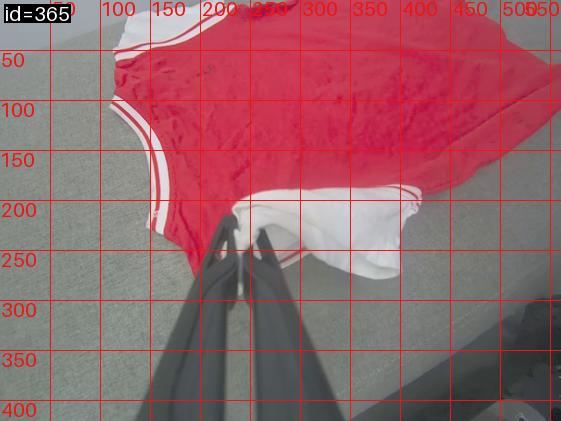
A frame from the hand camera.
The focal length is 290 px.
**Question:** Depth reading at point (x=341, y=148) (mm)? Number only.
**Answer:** 261

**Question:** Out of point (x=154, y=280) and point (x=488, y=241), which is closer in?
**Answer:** point (x=154, y=280)

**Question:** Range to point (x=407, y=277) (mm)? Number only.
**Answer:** 233

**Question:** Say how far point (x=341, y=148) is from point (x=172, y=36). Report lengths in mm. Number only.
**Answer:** 251

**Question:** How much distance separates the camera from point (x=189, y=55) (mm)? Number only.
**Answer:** 313

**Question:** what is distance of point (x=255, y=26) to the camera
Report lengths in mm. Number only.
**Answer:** 337

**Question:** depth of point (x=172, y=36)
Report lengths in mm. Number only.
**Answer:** 327

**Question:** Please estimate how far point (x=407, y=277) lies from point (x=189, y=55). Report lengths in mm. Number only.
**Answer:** 316

